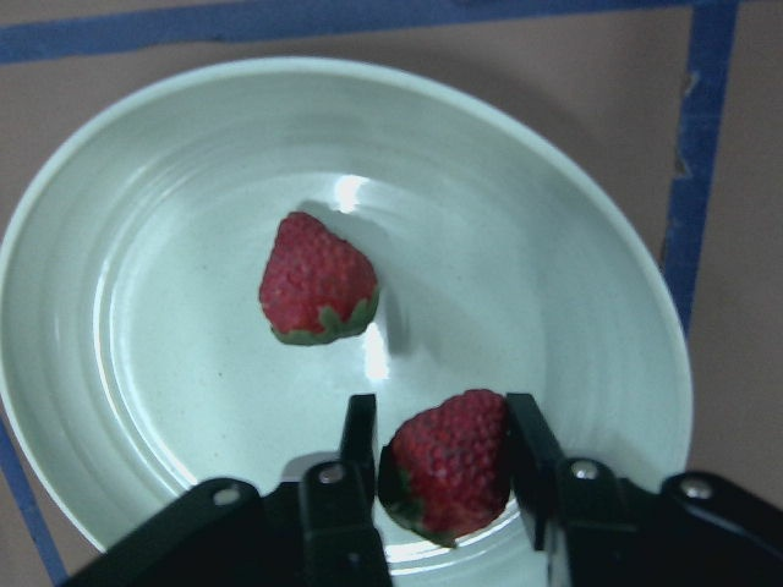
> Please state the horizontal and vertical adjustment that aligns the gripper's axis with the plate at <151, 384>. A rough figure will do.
Left: 9cm, up: 0cm
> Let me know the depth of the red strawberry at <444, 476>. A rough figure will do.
14cm
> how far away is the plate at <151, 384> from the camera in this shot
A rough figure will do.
19cm
